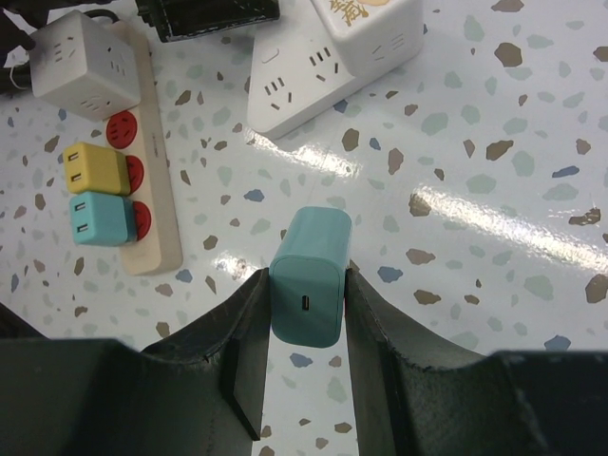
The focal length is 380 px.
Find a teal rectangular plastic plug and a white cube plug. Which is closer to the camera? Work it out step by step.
Teal rectangular plastic plug: pixel (309, 266), depth ≈ 12.9 cm
White cube plug: pixel (81, 53), depth ≈ 29.1 cm
Depths: 12.9 < 29.1
Closer to the camera: teal rectangular plastic plug
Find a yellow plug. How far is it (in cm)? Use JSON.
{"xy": [94, 169], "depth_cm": 30.5}
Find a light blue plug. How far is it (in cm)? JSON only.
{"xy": [100, 218], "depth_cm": 29.9}
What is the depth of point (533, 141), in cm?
26.3
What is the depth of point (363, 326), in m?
0.091
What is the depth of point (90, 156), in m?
0.306
